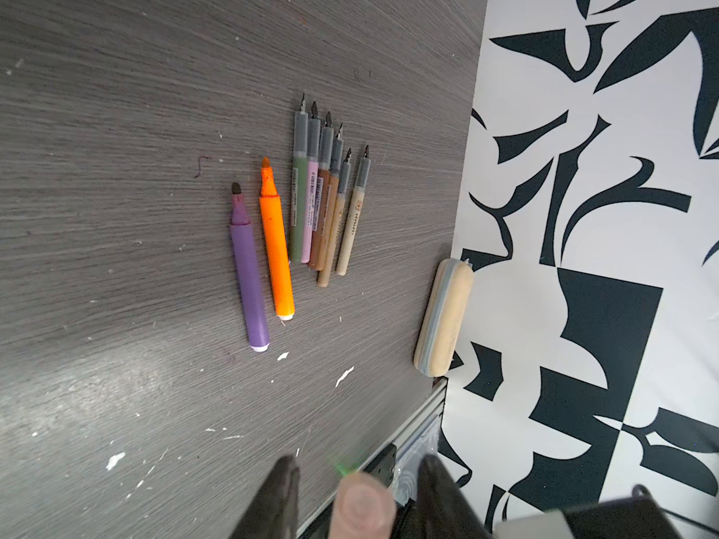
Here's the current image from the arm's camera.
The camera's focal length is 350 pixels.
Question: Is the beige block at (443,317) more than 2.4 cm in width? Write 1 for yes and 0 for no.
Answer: 1

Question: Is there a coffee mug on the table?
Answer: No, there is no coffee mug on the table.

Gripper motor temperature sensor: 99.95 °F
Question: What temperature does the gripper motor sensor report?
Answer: The gripper motor sensor reports 99.95 °F.

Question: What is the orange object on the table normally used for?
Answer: It is a marker, normally used for drawing or coloring.

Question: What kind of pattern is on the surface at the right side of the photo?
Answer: Bold black and white abstract shapes

